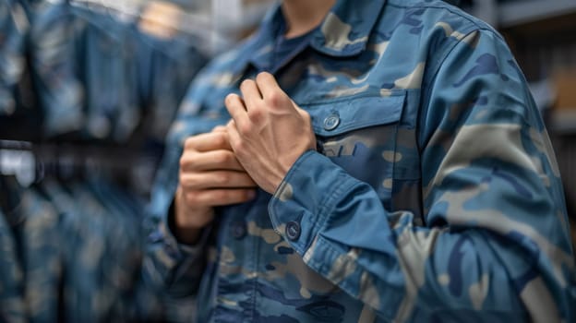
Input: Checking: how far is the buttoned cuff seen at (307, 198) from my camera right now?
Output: about 0.776 m
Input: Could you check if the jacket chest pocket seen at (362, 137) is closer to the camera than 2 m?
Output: yes
